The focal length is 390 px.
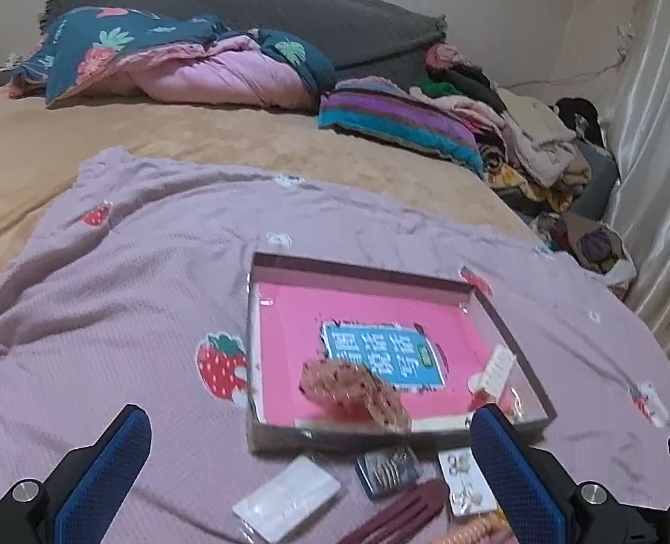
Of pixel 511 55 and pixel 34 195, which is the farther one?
pixel 511 55

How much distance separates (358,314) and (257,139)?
67.1cm

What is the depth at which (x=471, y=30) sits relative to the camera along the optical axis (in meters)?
1.948

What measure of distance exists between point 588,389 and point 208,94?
1.247 metres

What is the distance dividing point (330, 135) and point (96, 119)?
2.237 ft

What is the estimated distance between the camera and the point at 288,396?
32.5 cm

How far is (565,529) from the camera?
5.7 centimetres

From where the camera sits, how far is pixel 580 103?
6.021 ft

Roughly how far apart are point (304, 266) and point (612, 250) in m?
1.668

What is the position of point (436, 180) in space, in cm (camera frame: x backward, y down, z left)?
(-105.7, -25.7, -28.3)

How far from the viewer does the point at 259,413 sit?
0.988ft

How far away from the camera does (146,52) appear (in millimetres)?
951

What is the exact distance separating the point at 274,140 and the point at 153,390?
2.625 ft

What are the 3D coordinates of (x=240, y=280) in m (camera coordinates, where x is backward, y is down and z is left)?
(-0.432, 0.009, 0.105)

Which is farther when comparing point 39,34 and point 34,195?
point 39,34

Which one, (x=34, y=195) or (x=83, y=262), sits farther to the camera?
(x=34, y=195)

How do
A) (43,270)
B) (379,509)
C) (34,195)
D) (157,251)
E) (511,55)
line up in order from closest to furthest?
(379,509) < (43,270) < (157,251) < (34,195) < (511,55)

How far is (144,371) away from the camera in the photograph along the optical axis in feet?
0.967

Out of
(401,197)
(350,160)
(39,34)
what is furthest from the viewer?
(39,34)

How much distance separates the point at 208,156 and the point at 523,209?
5.156ft

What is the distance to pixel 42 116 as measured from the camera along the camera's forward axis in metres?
0.828

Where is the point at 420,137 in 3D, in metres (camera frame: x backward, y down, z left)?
(-1.242, -0.451, -0.286)

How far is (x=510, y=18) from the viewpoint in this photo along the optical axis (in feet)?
6.263
